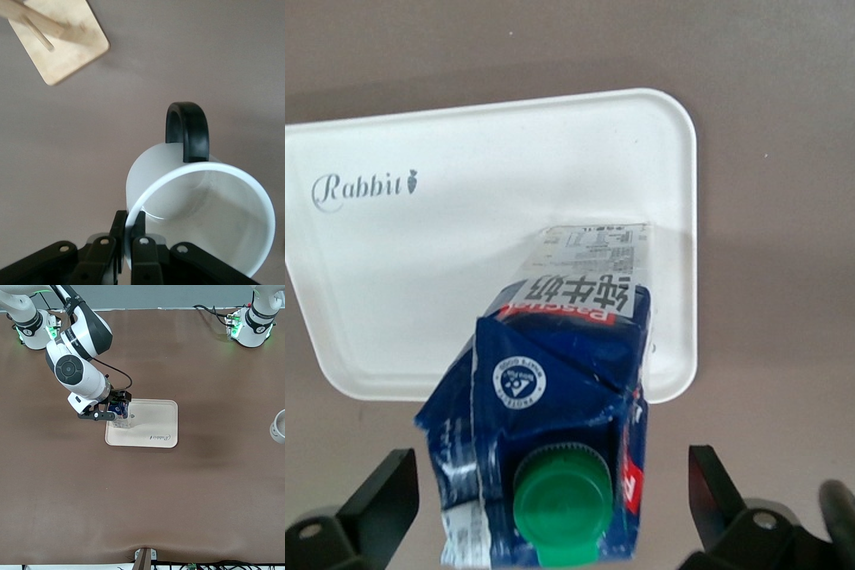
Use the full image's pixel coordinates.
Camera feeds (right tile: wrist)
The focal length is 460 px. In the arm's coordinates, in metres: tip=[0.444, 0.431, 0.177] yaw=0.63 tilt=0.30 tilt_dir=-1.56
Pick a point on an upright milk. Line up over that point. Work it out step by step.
Upright milk: pixel (545, 429)
Going straight down, the gripper lands at: (553, 454)
Gap right in the image ~ 0.002 m
Gap up in the image ~ 0.025 m
Image right, in the arm's axes = (cos(yaw), sin(yaw)) = (cos(0.63), sin(0.63)) = (0.808, 0.589)
Image up, in the arm's axes = (-sin(yaw), cos(yaw)) = (-0.589, 0.808)
Move = gap right * image right + gap up * image up = 0.002 * (0.808, 0.589) + 0.025 * (-0.589, 0.808) = (-0.013, 0.021) m
New position = tip + move = (0.444, 0.431) + (-0.013, 0.021) = (0.431, 0.452) m
Length of the move = sqrt((-0.013)**2 + 0.021**2) = 0.025 m
Already lined up (within 0.02 m)? 0.025 >= 0.02, so no
